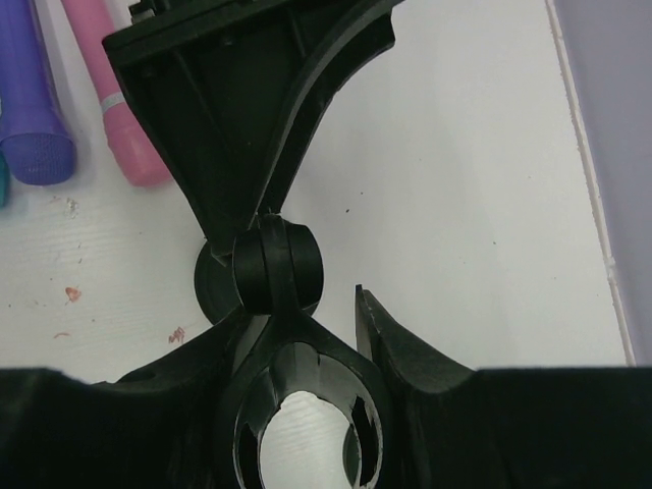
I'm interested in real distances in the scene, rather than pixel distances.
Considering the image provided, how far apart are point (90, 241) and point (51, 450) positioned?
35.2 centimetres

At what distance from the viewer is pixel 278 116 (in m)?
0.142

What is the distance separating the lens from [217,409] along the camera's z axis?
0.079 m

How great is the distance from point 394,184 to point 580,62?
28.1cm

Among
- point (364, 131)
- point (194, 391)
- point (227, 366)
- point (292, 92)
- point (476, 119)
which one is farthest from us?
point (476, 119)

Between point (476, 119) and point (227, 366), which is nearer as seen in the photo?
point (227, 366)

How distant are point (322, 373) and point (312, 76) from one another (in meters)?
0.095

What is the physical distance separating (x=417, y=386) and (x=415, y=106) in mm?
400

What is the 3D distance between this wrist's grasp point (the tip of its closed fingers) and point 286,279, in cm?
5.8

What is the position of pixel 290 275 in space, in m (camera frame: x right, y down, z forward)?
(-0.009, 0.007, 0.093)

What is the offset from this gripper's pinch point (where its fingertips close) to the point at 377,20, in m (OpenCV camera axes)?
(0.030, -0.132, 0.049)

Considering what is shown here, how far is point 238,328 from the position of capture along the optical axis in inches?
4.14

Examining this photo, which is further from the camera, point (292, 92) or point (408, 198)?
point (408, 198)

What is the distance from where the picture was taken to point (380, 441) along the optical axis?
0.080m

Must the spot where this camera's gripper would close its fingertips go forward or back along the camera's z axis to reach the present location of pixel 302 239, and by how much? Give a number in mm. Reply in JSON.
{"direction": "back", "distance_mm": 51}

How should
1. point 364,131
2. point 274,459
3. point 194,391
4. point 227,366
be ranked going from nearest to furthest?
point 194,391
point 227,366
point 274,459
point 364,131

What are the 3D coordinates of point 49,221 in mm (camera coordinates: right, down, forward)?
(-236, -21, 334)

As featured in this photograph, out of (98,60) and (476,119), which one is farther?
(476,119)

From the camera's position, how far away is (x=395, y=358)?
84mm

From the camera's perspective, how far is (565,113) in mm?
462

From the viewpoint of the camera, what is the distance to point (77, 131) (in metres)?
0.344

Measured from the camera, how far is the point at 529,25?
0.459 m

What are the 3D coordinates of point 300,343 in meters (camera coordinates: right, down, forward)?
(-0.006, 0.022, 0.089)

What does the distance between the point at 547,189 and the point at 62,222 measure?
0.489m

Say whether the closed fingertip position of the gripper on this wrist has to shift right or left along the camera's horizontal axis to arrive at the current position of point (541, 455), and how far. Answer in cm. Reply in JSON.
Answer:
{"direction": "right", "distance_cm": 2.2}

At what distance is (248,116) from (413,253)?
29.1 centimetres

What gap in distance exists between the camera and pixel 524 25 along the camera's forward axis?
45.8 cm
